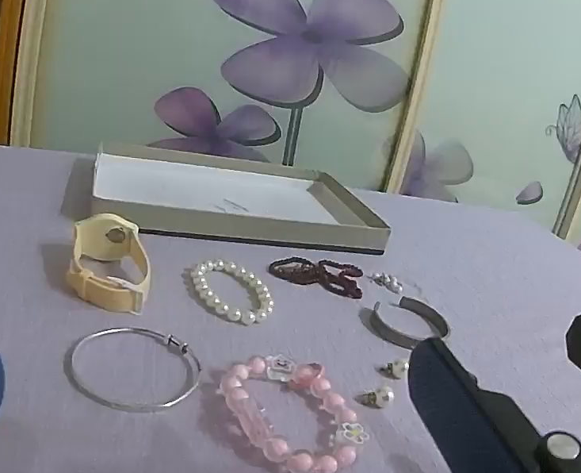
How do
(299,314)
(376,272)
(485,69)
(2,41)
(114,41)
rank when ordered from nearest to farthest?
(299,314)
(376,272)
(2,41)
(114,41)
(485,69)

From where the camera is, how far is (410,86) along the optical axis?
1061 mm

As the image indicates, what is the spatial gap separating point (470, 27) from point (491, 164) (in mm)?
394

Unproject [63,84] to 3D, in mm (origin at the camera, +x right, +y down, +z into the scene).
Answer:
(-421, -286, 811)

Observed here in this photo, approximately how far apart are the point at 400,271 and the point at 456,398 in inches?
15.51

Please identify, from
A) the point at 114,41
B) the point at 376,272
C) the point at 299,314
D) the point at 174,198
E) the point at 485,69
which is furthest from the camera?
the point at 485,69

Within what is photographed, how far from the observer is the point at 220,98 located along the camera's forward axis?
3.054ft

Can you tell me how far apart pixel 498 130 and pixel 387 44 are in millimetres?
462

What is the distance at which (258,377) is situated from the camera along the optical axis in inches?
10.88

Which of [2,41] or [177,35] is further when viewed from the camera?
[177,35]

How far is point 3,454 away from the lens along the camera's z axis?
0.564ft

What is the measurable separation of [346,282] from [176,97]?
635 millimetres

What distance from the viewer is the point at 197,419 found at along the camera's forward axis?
9.19 inches

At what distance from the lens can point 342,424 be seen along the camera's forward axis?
247 millimetres

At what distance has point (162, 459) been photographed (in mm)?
203

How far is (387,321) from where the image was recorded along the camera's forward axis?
0.377 meters

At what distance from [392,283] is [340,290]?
2.44 inches

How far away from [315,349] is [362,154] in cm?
83.1

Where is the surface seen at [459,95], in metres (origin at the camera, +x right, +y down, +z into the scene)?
(0.437, -0.345, 1.149)

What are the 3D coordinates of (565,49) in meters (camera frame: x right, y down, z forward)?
(0.853, -0.533, 1.222)

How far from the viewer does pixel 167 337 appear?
11.07 inches

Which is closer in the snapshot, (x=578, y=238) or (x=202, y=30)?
(x=202, y=30)

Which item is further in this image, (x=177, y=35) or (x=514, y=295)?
(x=177, y=35)
